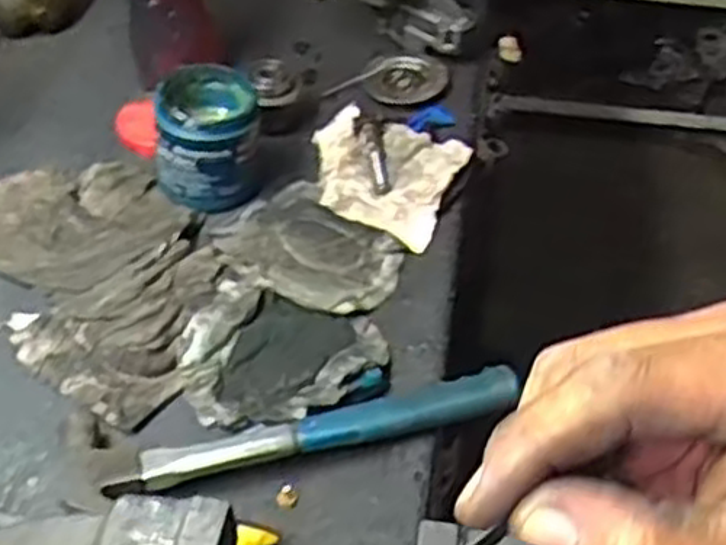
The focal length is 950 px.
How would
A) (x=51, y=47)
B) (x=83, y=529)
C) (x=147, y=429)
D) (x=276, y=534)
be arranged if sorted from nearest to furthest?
(x=83, y=529), (x=276, y=534), (x=147, y=429), (x=51, y=47)

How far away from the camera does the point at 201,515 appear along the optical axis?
377mm

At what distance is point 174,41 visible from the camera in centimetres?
99.8

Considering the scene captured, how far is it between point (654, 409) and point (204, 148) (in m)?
0.686

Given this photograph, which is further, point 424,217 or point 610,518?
point 424,217

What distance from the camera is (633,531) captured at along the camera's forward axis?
21.0cm

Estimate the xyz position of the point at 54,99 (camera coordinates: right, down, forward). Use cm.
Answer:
(-34.4, -19.5, 111.8)

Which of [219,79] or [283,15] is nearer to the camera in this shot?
[219,79]

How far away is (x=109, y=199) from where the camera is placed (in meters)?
0.919

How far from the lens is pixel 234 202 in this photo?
91.9cm

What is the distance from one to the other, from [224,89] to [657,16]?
167.1cm

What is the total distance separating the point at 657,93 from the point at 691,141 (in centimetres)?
16.8

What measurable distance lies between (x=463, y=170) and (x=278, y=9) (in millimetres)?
381

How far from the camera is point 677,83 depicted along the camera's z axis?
2.379 meters

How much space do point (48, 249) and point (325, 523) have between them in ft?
1.219

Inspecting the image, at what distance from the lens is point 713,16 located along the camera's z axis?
2.245 m

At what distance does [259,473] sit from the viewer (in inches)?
28.00

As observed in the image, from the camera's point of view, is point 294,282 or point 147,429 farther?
point 294,282

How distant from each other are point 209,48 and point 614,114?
1.653m

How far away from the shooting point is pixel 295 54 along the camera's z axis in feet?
3.716

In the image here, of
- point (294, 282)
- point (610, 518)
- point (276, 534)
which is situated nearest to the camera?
point (610, 518)

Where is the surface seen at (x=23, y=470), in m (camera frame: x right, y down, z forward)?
(-0.241, 0.141, 0.724)

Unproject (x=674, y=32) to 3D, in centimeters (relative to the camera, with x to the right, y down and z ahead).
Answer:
(79.2, -61.2, 234.0)
